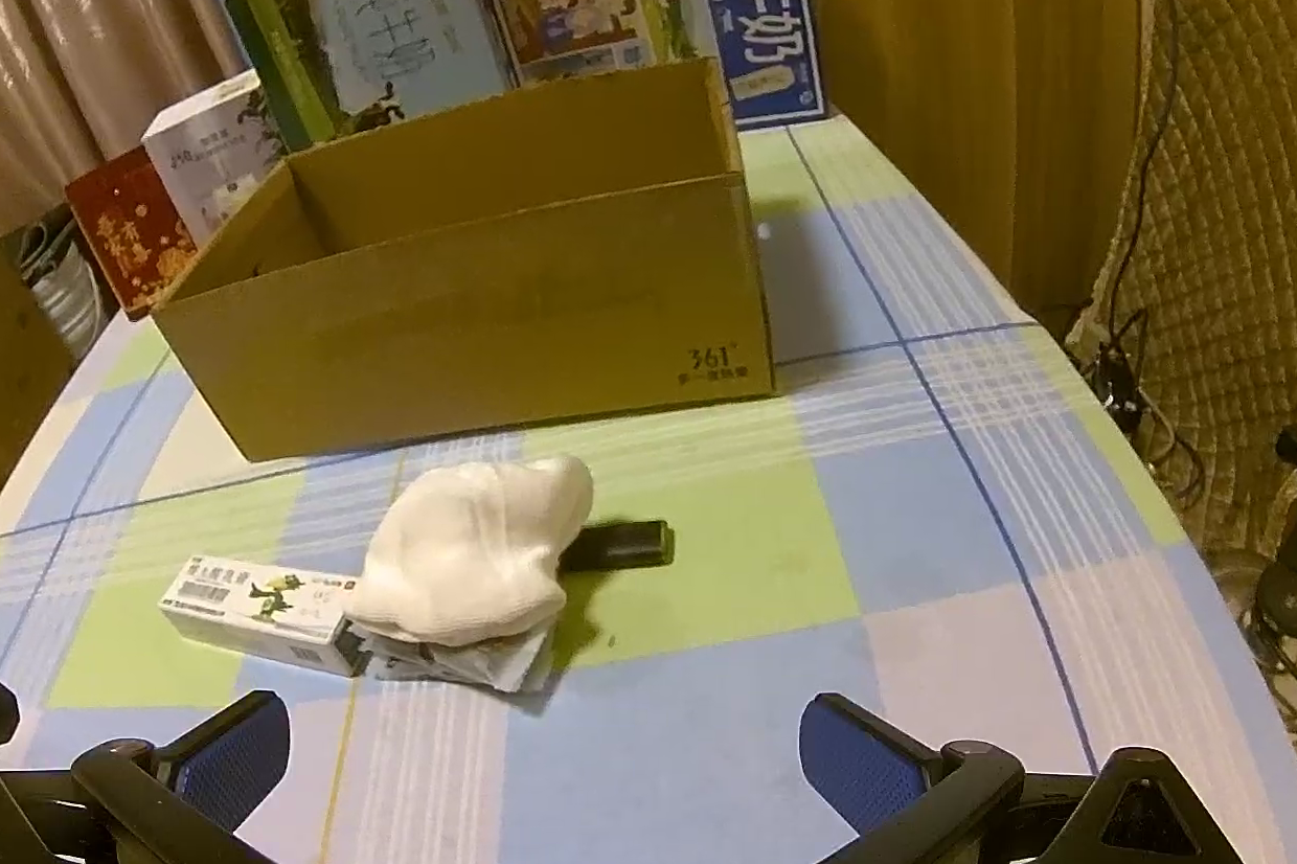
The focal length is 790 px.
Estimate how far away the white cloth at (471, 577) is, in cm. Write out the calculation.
Real size ≈ 7.5 cm
Edge pixels: (464, 464), (475, 642)
Apparent size = √((475 - 464)² + (642 - 464)²) = 178 px
Distance from the camera = focal length · real size / apparent size = 790 · 7.5 / 178 = 33.3 cm
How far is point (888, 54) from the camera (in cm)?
67.0
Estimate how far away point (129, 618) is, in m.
0.427
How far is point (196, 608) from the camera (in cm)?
37.6
